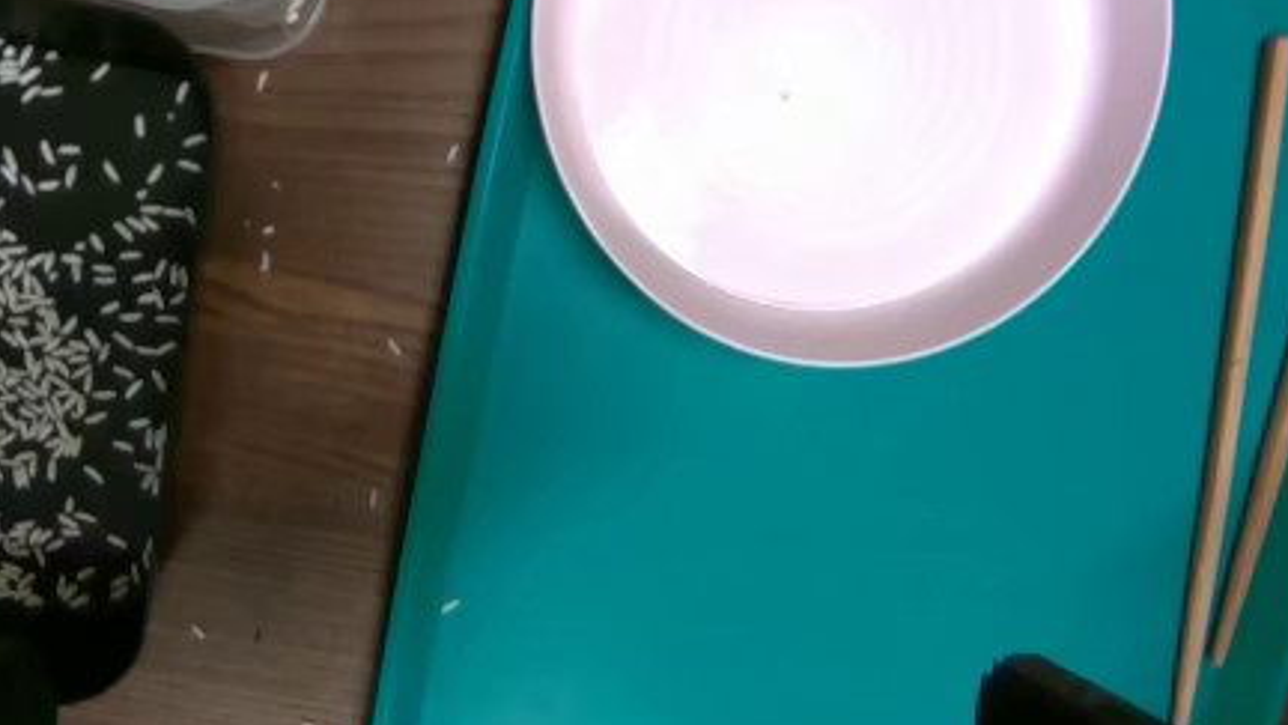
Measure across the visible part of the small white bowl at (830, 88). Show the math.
Real span: about 18.4 cm
Edges: (538, 88), (1161, 88)
Span in the image = 1161 - 538 = 623 px
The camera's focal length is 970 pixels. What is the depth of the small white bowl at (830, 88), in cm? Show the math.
Distance from the camera = focal length * real span / span in the image = 970 * 18.4 / 623 = 28.6 cm
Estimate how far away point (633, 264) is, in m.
0.284
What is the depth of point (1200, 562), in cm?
32.7
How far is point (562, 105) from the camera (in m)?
0.278
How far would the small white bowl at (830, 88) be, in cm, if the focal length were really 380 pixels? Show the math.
Distance from the camera = focal length * real span / span in the image = 380 * 18.4 / 623 = 11.2 cm
